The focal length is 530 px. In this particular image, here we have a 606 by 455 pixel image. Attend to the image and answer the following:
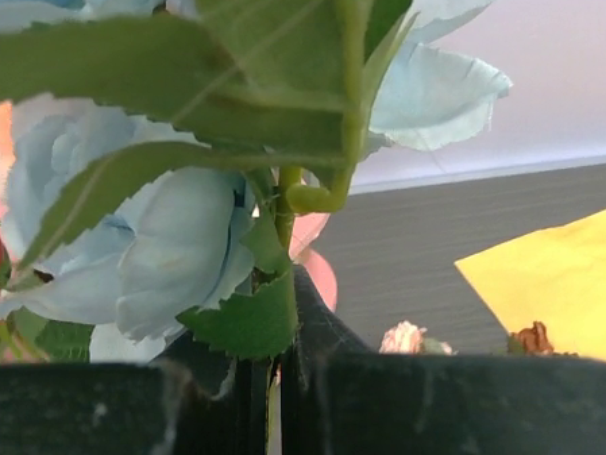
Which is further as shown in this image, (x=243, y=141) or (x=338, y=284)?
(x=338, y=284)

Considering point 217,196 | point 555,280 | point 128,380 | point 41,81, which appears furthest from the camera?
point 555,280

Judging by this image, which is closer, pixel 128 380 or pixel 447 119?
pixel 128 380

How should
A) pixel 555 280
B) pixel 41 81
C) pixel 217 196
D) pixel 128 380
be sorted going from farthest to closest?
pixel 555 280 > pixel 217 196 > pixel 41 81 > pixel 128 380

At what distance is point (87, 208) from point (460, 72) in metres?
0.074

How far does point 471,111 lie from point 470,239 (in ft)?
2.230

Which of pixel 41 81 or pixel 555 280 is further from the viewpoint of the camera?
pixel 555 280

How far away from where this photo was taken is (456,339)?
2.094ft

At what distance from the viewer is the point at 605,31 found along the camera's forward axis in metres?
0.732

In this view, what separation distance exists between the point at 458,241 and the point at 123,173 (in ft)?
2.359

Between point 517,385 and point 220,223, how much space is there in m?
0.060

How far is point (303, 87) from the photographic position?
2.68 inches

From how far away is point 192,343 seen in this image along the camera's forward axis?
0.289ft

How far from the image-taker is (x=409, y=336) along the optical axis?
1.802 feet

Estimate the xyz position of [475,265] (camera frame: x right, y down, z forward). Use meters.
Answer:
(0.230, 0.050, 0.717)

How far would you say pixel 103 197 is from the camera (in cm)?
7.8

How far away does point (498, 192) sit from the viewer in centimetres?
81.9

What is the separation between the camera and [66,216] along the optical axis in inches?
3.08

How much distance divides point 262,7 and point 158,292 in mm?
50

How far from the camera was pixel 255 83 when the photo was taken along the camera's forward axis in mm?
67

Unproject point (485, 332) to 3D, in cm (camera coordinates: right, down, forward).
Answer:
(21.6, 12.5, 64.2)

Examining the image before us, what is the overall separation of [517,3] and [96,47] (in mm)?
756

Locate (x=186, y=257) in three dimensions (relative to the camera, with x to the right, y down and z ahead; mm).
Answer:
(-19, 5, 86)
